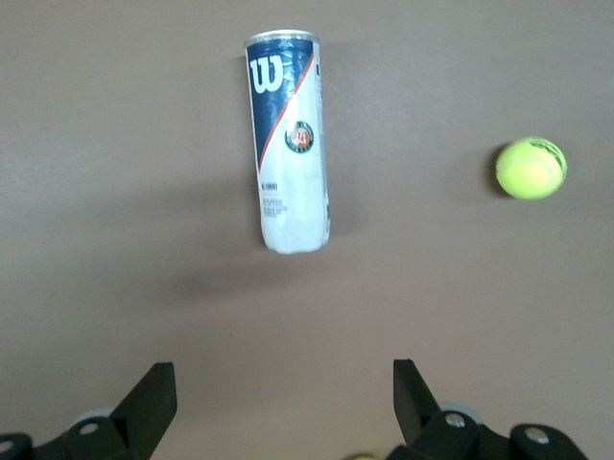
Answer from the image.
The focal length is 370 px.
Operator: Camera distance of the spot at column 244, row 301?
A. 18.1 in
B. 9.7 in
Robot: A
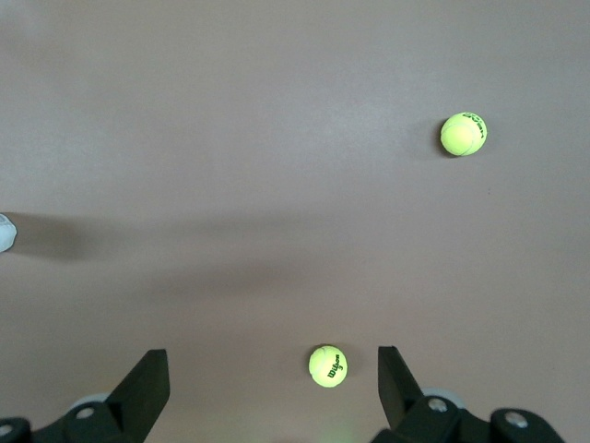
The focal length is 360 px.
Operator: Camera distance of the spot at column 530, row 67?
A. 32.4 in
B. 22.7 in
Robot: B
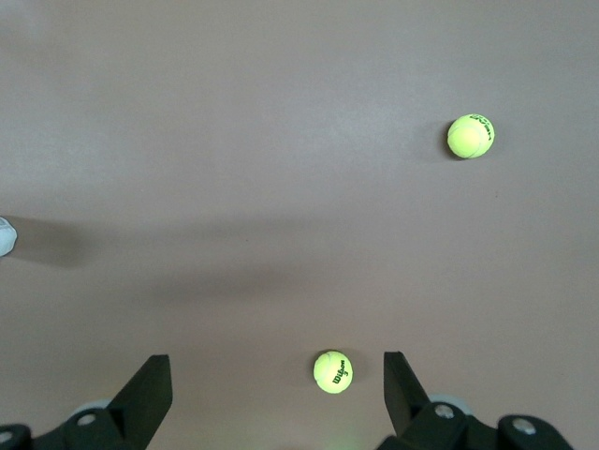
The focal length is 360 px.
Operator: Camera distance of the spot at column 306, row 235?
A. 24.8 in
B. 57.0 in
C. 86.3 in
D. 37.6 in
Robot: A
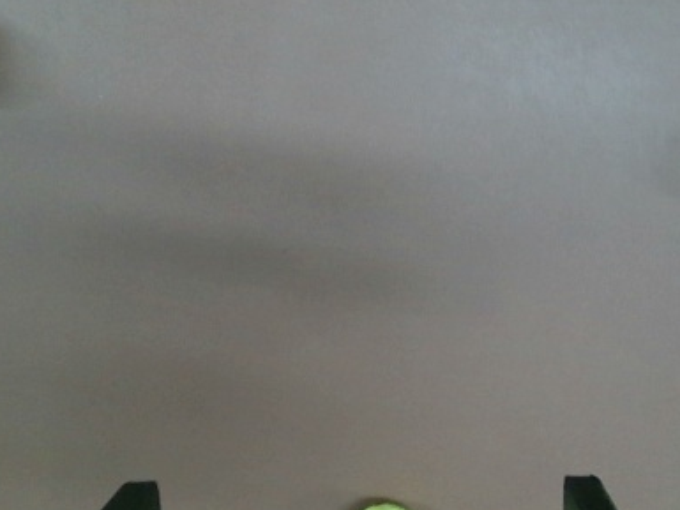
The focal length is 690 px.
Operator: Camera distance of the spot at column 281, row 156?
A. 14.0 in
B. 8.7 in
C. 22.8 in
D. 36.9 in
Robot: C
